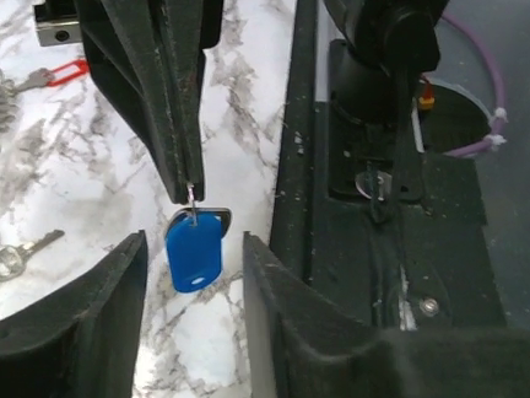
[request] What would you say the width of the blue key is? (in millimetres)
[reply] about 20 mm
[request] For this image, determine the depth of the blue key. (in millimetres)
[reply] about 174 mm
